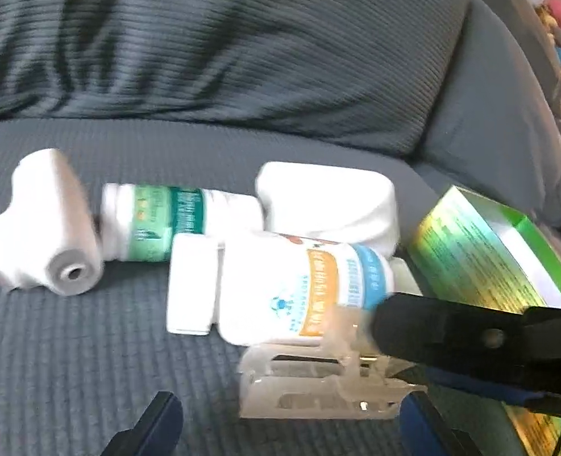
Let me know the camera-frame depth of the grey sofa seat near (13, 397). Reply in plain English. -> The grey sofa seat near (13, 397) lies at roughly 11.0 centimetres from the camera.
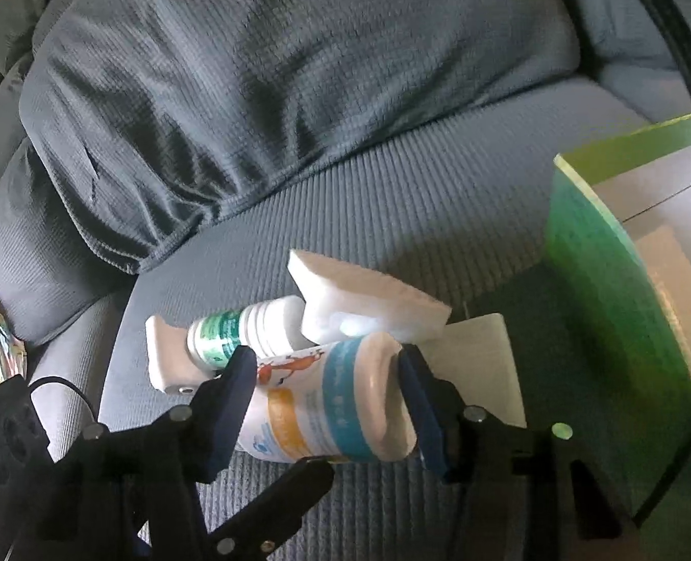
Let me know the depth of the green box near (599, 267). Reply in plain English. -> The green box near (599, 267) lies at roughly 8.6 centimetres from the camera.
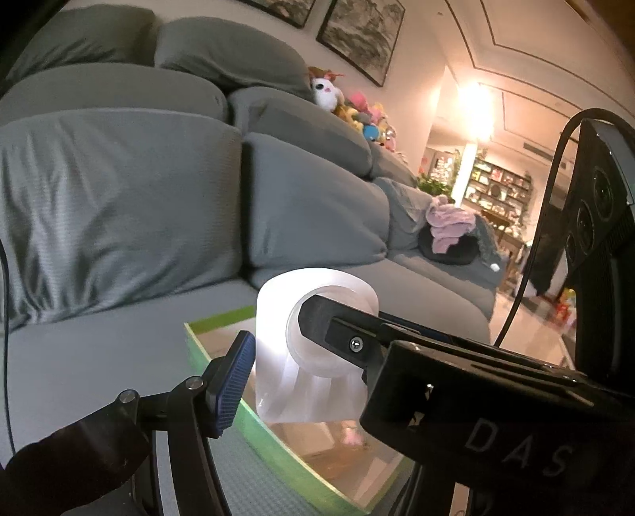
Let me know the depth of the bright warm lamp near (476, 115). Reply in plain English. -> The bright warm lamp near (476, 115) lies at roughly 269.8 centimetres from the camera.
